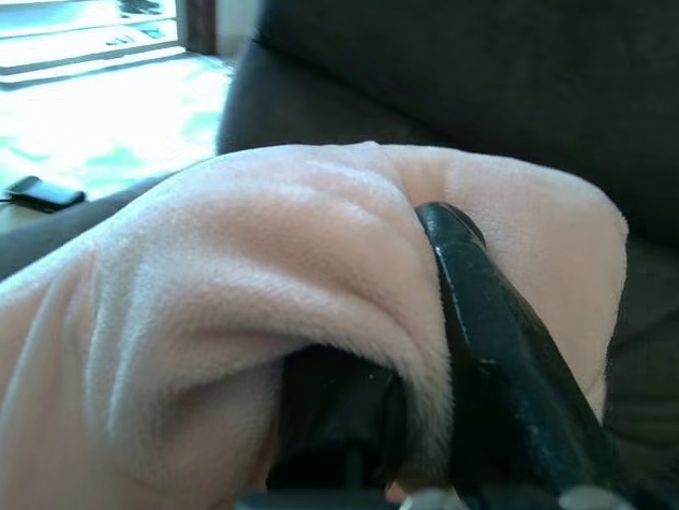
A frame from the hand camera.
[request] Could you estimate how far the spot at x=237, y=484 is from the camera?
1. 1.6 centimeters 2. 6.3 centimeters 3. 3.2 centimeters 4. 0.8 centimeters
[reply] 2
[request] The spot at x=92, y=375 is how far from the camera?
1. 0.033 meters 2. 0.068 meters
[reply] 2
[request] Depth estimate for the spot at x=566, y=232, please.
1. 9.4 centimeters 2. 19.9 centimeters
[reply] 1
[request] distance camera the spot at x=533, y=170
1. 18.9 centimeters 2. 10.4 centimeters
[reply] 2
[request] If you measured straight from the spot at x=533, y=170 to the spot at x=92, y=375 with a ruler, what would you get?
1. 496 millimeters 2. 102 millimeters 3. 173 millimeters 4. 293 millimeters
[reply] 2
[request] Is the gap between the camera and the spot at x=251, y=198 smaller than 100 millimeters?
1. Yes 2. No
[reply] 1
